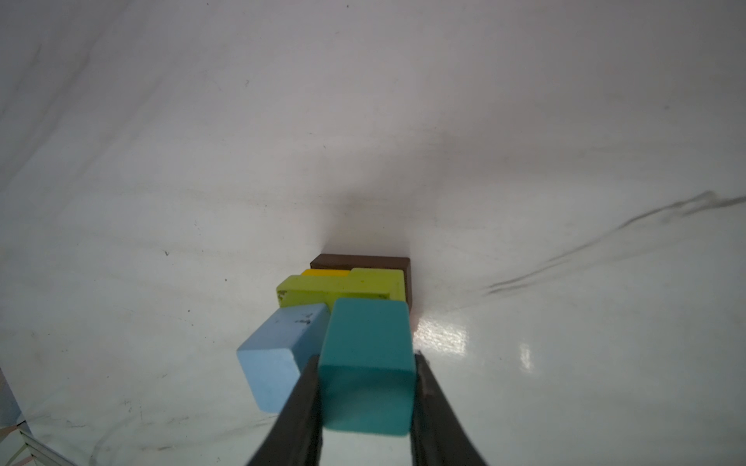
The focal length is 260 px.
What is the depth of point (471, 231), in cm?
13.8
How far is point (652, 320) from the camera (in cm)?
12.2
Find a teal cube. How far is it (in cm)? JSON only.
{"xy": [366, 361], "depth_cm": 8.0}
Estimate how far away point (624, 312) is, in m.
0.125
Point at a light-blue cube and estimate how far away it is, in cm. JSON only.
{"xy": [276, 353], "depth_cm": 10.0}
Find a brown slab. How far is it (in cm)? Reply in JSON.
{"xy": [327, 261], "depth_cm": 16.2}
